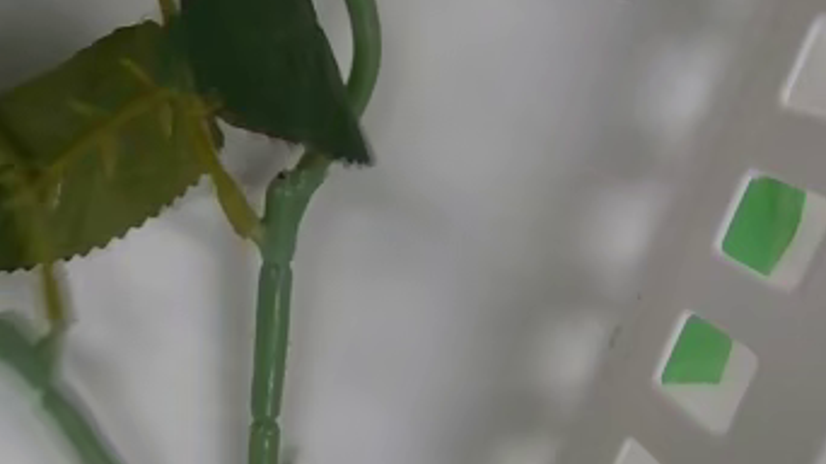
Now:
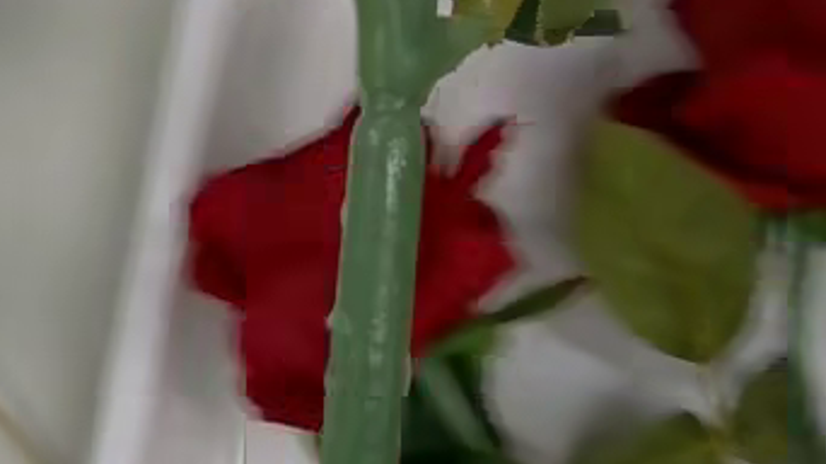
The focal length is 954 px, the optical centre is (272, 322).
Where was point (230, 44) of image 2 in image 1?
out of view
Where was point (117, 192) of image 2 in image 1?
out of view
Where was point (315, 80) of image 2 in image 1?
out of view
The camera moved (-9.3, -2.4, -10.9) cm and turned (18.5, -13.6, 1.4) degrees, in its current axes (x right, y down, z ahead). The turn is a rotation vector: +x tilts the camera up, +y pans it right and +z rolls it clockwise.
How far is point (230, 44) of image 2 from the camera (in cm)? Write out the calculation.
Match in image 1: out of view, so can't triangulate
Depth by eye ~ 25.3 cm
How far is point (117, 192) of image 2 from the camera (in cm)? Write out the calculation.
Match in image 1: out of view, so can't triangulate
Depth by eye ~ 29.3 cm
